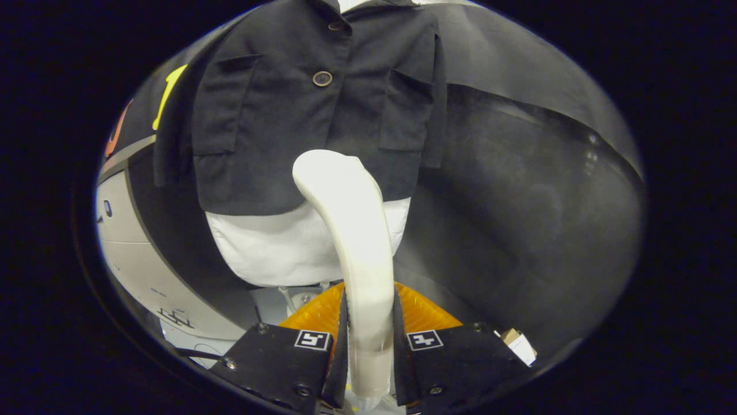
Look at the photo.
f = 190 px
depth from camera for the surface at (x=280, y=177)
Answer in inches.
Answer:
8.1
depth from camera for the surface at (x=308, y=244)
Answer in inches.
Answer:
10.2
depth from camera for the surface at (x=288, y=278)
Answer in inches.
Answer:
10.5
